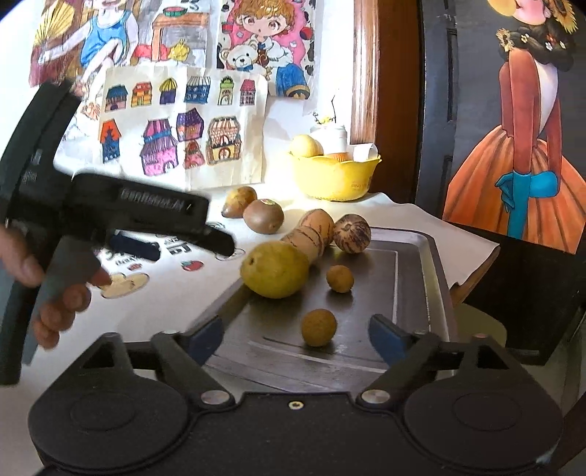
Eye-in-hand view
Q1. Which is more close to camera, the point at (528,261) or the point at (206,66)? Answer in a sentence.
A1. It looks like the point at (206,66) is nearer.

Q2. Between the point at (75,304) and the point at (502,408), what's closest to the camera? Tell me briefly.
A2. The point at (502,408), it seems.

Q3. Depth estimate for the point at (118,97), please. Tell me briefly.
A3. Somewhere near 358 mm.

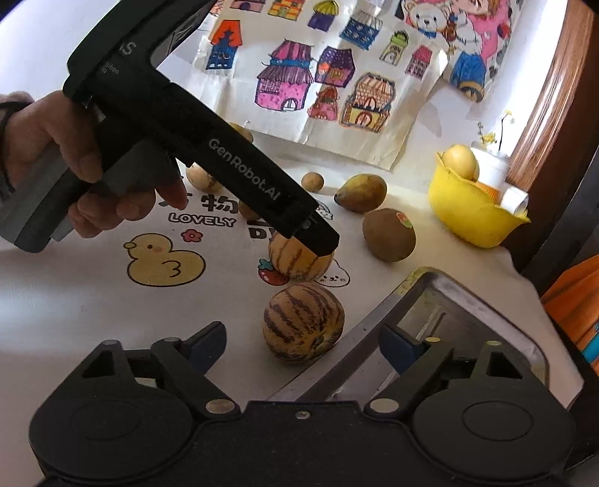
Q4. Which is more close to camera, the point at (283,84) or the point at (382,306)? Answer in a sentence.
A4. It looks like the point at (382,306) is nearer.

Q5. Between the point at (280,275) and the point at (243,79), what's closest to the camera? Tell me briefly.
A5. The point at (280,275), it seems.

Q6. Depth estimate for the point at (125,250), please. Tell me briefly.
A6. Somewhere near 193 mm.

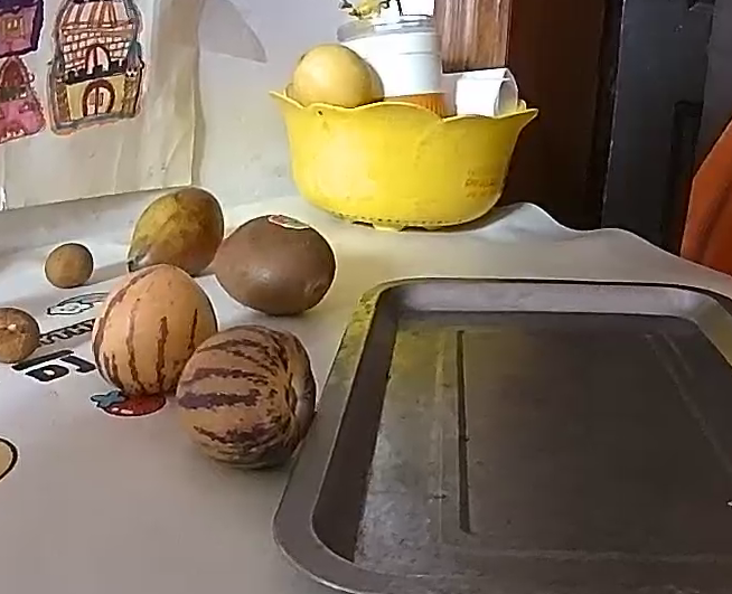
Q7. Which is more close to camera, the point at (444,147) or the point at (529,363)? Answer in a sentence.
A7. It looks like the point at (529,363) is nearer.

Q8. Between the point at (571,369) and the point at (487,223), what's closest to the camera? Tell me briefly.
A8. The point at (571,369), it seems.

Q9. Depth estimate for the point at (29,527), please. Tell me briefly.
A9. Somewhere near 238 mm.

